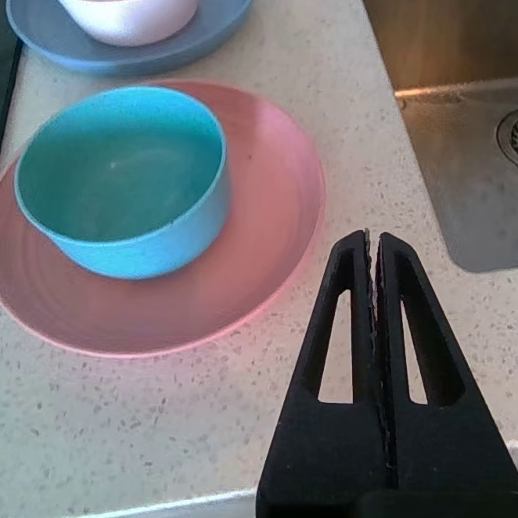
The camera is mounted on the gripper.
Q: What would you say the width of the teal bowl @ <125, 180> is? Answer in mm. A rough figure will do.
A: Roughly 115 mm
